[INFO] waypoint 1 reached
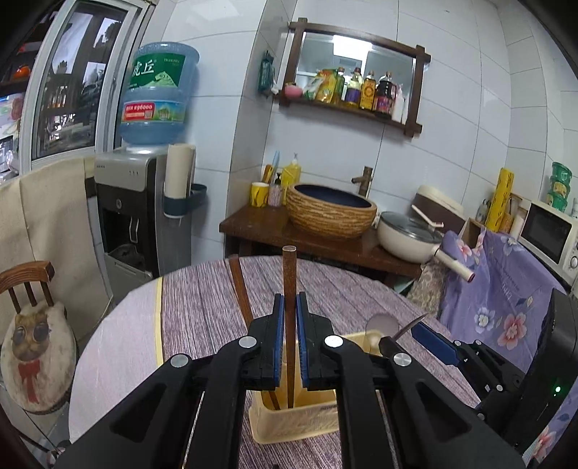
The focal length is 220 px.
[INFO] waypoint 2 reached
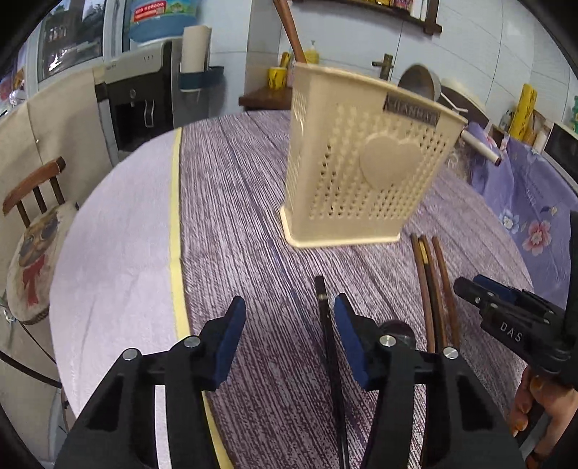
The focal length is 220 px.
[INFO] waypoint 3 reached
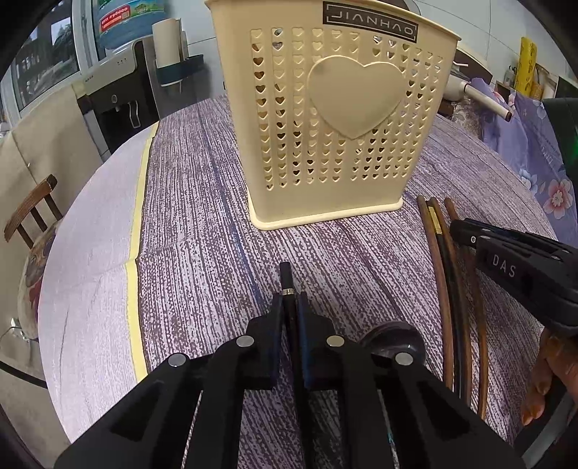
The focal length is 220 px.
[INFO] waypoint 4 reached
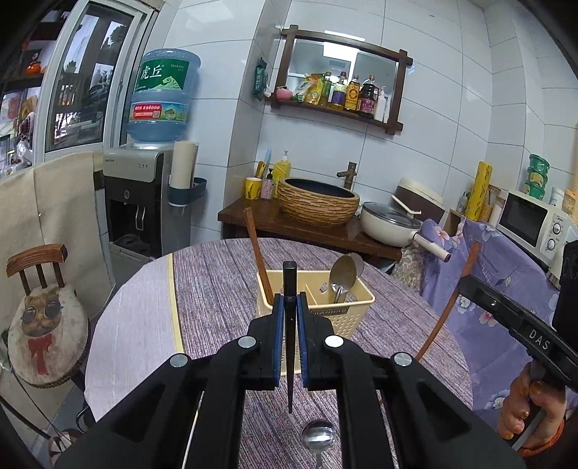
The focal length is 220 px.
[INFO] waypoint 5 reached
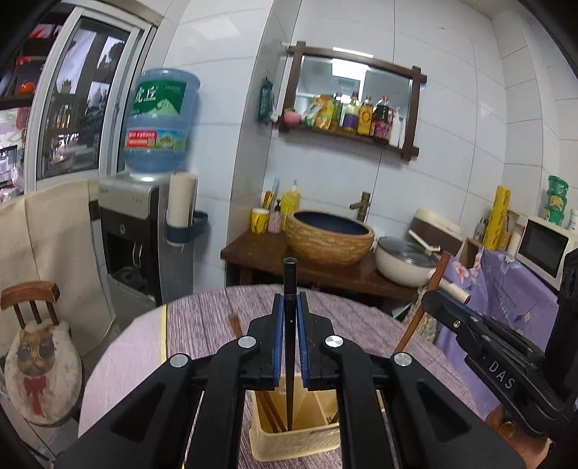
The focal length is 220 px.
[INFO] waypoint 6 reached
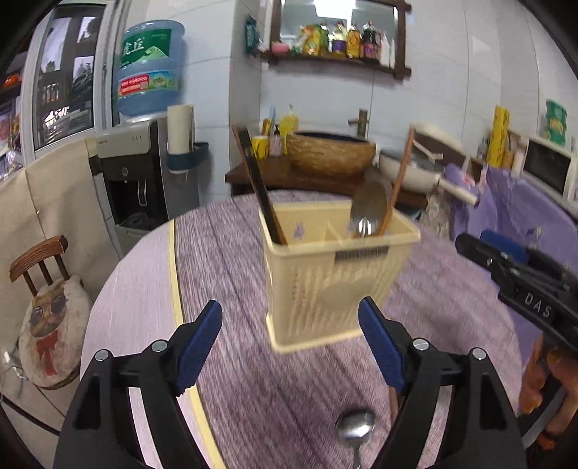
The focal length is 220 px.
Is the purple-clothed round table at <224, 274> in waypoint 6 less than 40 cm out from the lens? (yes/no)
yes

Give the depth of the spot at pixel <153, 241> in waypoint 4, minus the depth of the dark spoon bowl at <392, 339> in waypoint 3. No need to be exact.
65 cm

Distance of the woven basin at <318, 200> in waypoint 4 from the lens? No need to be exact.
84 cm

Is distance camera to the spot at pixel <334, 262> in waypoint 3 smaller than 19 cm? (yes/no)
yes

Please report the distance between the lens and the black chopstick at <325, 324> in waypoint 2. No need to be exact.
16 cm

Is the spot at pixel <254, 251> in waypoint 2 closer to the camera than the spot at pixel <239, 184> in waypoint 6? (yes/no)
yes

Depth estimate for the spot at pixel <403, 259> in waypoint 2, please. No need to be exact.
21 cm

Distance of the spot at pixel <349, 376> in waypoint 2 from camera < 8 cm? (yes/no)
no

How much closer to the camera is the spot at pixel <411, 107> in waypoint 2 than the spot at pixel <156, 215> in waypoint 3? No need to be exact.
7 cm

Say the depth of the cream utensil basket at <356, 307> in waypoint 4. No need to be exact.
26 cm

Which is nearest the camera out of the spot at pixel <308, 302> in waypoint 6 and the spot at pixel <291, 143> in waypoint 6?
the spot at pixel <308, 302> in waypoint 6

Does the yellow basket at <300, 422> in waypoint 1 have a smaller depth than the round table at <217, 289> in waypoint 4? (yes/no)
yes

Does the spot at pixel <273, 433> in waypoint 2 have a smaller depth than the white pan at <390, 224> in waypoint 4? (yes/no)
yes

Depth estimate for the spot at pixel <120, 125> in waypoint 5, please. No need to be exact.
63 cm

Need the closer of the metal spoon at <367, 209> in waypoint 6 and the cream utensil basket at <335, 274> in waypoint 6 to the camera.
the cream utensil basket

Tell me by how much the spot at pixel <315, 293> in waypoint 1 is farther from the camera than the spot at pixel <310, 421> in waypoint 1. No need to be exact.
36 cm

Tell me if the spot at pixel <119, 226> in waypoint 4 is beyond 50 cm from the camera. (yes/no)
yes

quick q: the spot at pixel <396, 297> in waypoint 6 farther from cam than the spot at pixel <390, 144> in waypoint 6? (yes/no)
no

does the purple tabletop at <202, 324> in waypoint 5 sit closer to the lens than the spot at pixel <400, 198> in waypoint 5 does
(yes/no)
yes

